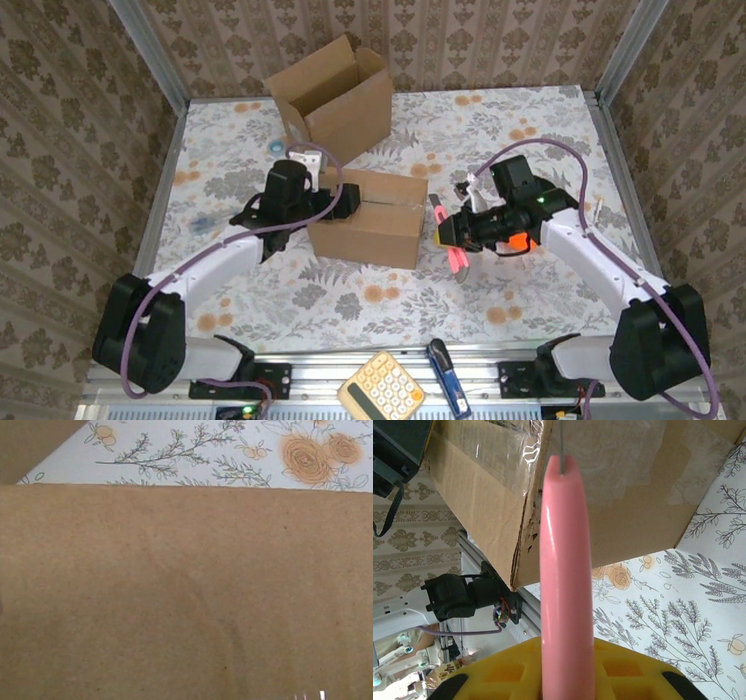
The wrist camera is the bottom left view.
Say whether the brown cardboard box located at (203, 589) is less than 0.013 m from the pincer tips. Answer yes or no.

no

